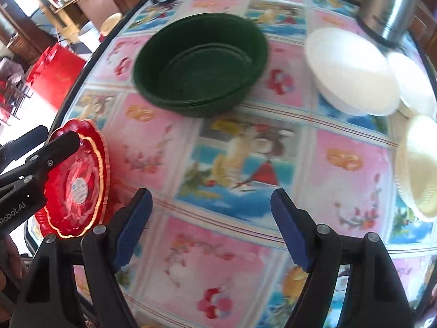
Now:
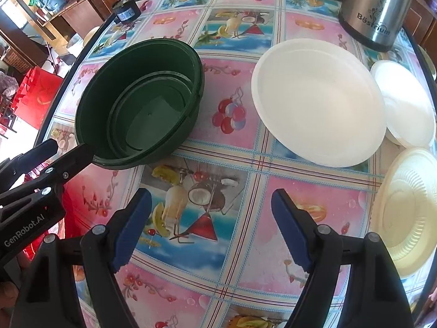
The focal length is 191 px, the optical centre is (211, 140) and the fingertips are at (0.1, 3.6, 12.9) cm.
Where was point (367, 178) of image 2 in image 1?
[388, 139]
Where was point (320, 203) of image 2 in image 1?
[357, 154]
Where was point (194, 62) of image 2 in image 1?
[257, 34]
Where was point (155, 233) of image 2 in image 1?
[215, 184]
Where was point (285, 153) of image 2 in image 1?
[327, 113]
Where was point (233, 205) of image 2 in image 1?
[291, 152]
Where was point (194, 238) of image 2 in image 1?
[256, 185]
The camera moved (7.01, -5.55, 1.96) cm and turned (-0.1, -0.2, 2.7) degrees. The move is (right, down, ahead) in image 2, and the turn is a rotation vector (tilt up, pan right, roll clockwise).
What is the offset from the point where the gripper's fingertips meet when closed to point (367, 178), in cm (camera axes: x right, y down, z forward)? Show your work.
Match in image 1: (388, 139)
Lens distortion: too large to triangulate
Estimated depth ≈ 15.7 cm
Right of the camera ≈ 17.5 cm
Down from the camera ≈ 4.3 cm
From the fingertips = (right, down, depth) − fingertips = (17.5, 4.3, 15.7) − (0.1, 3.6, 12.9) = (17.4, 0.7, 2.8) cm
Is that point where the fingertips would close? no
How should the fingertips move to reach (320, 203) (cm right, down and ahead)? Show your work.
Match in image 1: (357, 154)
Lens distortion: too large to triangulate
Estimated depth ≈ 16.4 cm
Right of the camera ≈ 11.2 cm
Down from the camera ≈ 6.4 cm
From the fingertips = (right, down, depth) − fingertips = (11.2, 6.4, 16.4) − (0.1, 3.6, 12.9) = (11.1, 2.8, 3.5) cm
Is that point where the fingertips would close? no
